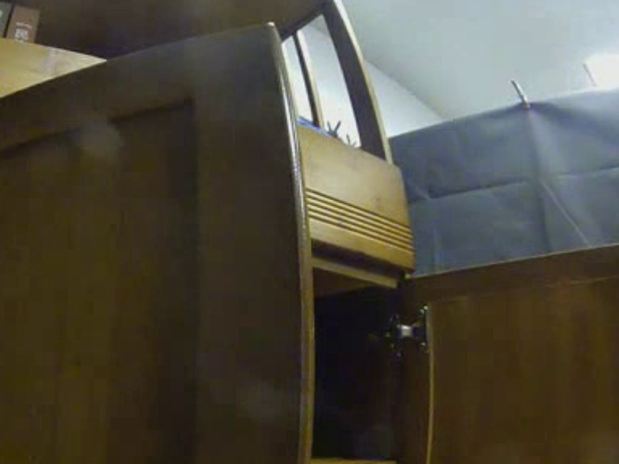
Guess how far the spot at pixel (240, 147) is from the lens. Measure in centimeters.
The spot at pixel (240, 147) has a depth from the camera of 16.6 centimeters.
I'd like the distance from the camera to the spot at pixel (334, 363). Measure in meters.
The camera sees the spot at pixel (334, 363) at a depth of 0.637 meters.
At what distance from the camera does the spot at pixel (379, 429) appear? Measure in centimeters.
The spot at pixel (379, 429) sits 55.8 centimeters from the camera.
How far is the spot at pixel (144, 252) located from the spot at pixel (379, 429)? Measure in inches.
The distance separating the spot at pixel (144, 252) and the spot at pixel (379, 429) is roughly 19.2 inches.
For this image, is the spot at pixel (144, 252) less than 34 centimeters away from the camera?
yes
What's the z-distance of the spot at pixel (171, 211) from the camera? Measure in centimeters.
The estimated depth of the spot at pixel (171, 211) from the camera is 16.2 centimeters.
